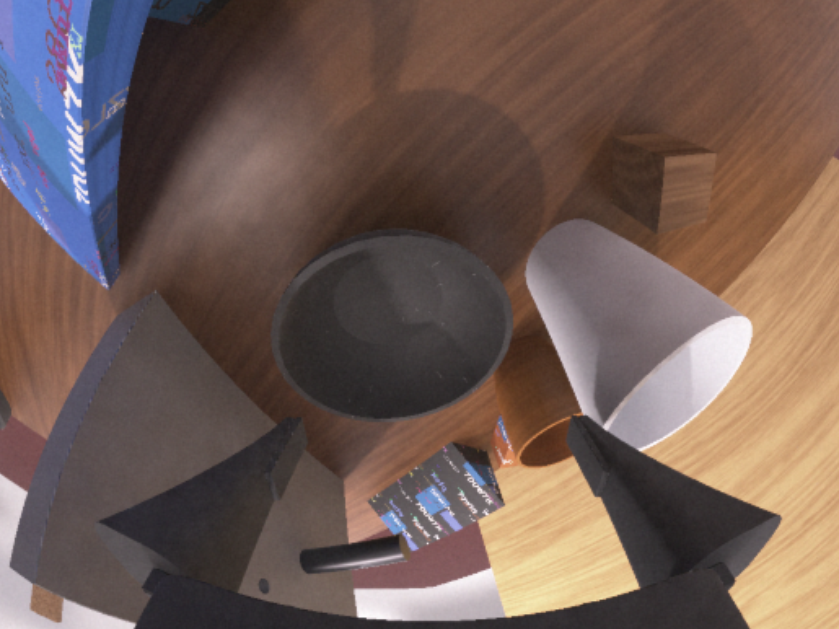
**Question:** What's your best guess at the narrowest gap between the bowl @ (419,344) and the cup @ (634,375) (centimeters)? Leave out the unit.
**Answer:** 1.5

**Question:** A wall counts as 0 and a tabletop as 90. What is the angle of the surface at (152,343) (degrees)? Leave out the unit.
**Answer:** 0

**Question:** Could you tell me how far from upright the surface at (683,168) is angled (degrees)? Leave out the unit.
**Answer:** 90

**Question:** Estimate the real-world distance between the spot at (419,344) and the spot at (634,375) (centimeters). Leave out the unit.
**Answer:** 10.5

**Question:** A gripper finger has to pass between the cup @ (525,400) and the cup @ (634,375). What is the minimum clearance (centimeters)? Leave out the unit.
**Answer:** 0.8

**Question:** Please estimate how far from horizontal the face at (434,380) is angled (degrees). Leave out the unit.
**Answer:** 65

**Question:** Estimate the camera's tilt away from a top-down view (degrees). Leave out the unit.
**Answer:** 39

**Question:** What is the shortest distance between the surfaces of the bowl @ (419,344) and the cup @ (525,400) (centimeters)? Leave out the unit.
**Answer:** 2.0

